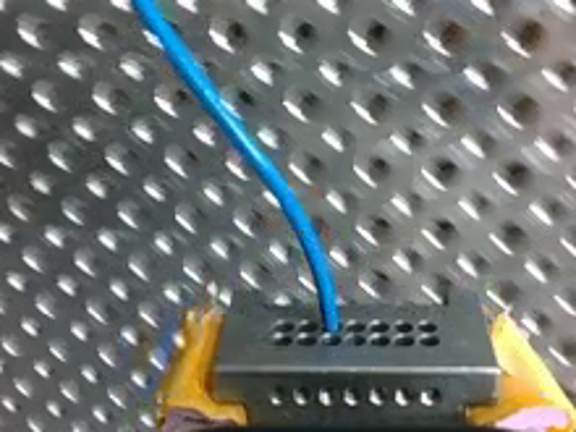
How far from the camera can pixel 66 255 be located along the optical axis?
27.7cm

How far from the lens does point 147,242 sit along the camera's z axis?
26.5cm

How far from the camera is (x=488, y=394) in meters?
0.11

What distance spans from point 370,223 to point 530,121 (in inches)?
2.24

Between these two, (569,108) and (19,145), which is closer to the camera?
(569,108)

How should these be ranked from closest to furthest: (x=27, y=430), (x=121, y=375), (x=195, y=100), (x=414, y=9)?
(x=414, y=9) → (x=195, y=100) → (x=121, y=375) → (x=27, y=430)

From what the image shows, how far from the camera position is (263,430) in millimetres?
83

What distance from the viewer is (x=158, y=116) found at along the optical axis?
241 millimetres

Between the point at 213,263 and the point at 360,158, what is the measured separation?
0.212 feet

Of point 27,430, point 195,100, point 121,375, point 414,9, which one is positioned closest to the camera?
point 414,9

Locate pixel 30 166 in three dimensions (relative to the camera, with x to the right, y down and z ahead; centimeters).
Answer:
(-8.3, -1.6, 26.4)

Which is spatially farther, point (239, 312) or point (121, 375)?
point (121, 375)

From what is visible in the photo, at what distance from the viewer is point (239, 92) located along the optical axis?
230 millimetres

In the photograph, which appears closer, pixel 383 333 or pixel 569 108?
pixel 383 333

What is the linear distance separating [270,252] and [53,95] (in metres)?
0.08

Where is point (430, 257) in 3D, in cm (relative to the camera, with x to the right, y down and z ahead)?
(4.3, 1.3, 23.7)

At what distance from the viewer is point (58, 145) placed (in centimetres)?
25.6

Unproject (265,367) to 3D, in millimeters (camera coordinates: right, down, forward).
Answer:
(-3, 22, 113)

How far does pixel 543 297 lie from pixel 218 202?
10.4cm

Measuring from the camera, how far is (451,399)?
0.369ft

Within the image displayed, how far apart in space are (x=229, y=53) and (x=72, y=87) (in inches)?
2.09

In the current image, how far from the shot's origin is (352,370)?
0.11 metres

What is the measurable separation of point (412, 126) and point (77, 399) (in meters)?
0.18
